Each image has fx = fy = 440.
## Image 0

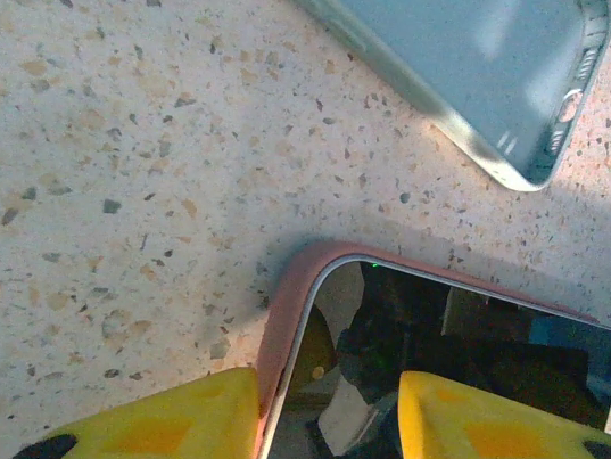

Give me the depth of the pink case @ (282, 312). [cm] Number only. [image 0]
9.8

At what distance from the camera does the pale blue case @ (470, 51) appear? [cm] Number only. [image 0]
12.5

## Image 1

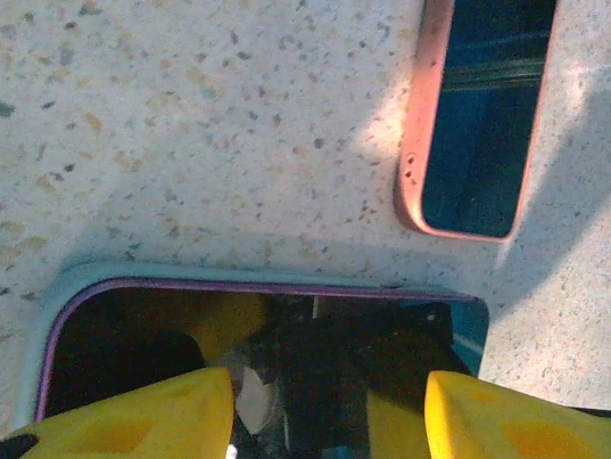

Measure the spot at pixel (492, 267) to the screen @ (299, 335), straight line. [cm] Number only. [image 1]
12.5

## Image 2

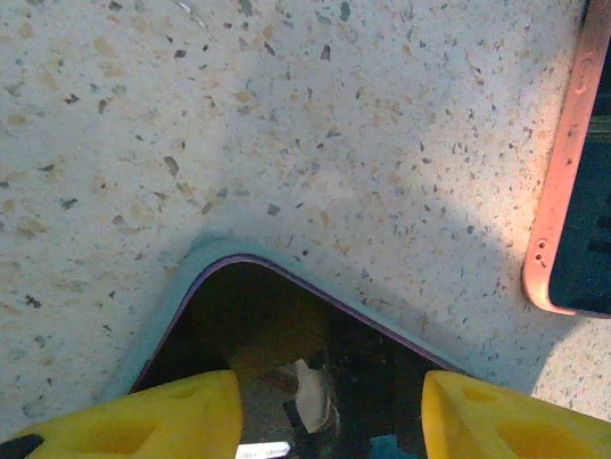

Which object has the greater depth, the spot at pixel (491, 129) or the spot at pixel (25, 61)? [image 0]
spot at pixel (491, 129)

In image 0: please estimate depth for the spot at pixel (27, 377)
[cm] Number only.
8.2

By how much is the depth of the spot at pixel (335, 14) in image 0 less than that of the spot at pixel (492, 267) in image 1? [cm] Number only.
10.4

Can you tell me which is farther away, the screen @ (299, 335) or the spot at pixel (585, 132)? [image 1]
spot at pixel (585, 132)

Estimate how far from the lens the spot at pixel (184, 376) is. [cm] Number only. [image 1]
8.6

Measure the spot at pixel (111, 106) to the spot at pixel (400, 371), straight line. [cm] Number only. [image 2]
9.3

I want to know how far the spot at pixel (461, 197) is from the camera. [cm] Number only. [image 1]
15.8

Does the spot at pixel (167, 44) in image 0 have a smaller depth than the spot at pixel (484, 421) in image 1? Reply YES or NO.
NO

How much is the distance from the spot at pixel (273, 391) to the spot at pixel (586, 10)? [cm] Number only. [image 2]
17.8

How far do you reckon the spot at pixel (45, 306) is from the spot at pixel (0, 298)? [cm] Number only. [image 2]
0.7

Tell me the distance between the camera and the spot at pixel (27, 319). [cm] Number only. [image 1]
8.8

